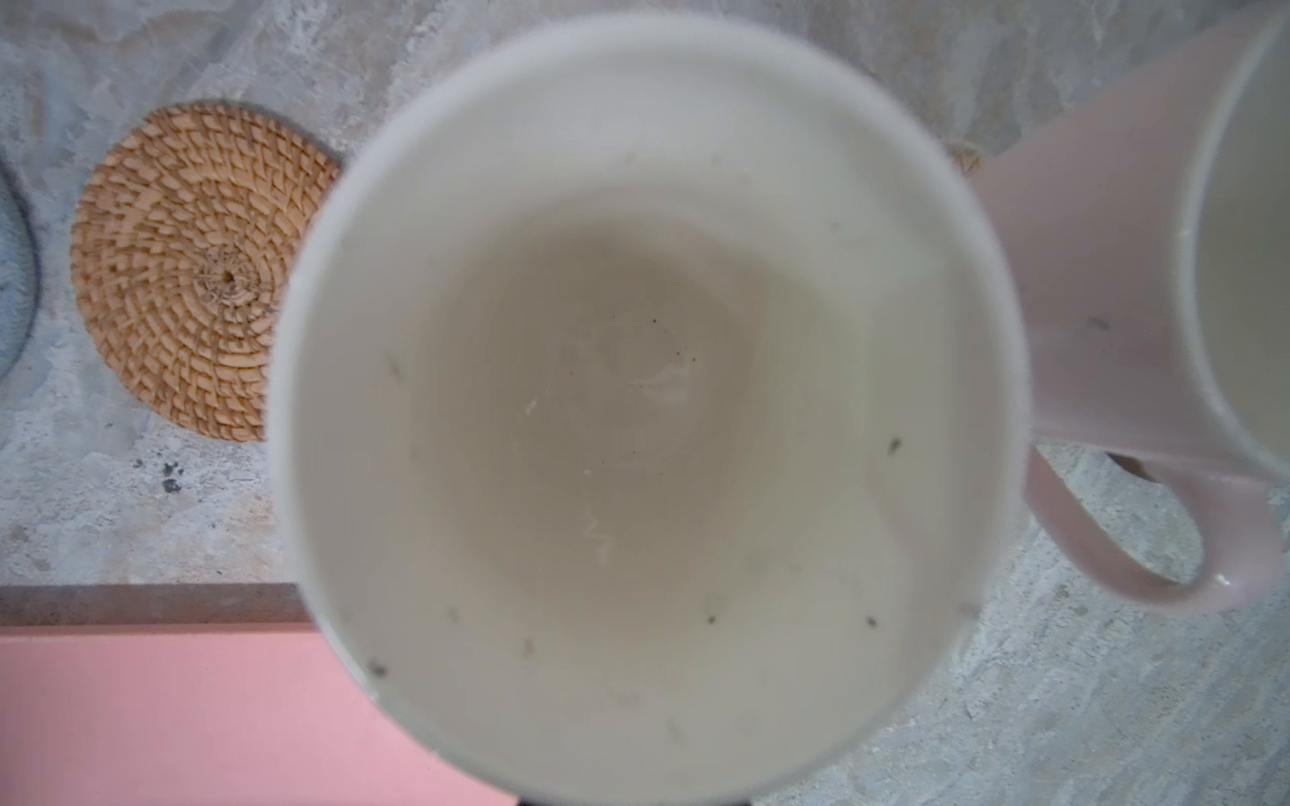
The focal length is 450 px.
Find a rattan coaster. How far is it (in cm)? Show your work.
Location: (203, 194)
Endpoints: (147, 404), (231, 105)
Size in the image = √((231 - 147)² + (404 - 105)²) = 311 px
True size ≈ 10.7 cm
Distance = focal length · true size / size in the image = 450 · 10.7 / 311 = 15.5 cm
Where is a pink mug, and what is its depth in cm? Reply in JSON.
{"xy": [1139, 199], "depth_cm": 7.5}
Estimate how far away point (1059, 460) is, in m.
0.194
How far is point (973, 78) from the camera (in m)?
0.172
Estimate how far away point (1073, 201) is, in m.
0.086
